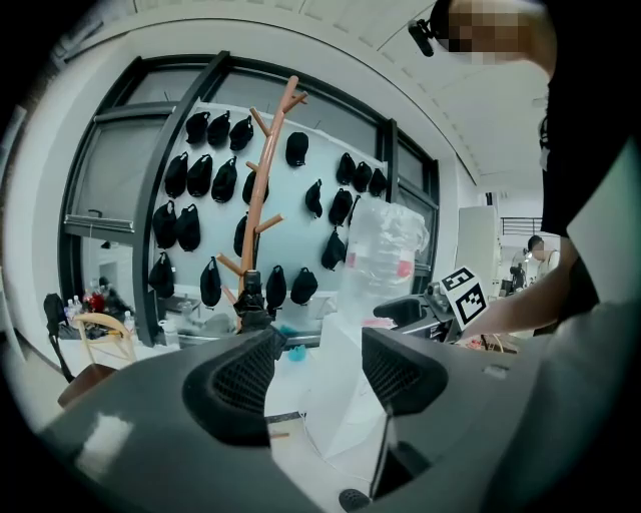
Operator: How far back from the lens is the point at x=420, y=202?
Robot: 146.8 cm
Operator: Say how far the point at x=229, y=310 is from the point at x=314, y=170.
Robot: 116.0 cm
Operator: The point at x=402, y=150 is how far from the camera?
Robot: 146.4 cm
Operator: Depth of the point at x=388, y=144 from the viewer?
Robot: 122.7 cm
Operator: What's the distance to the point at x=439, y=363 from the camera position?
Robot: 3.9 cm
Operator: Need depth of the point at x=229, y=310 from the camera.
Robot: 94.1 cm
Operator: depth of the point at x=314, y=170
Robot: 99.6 cm
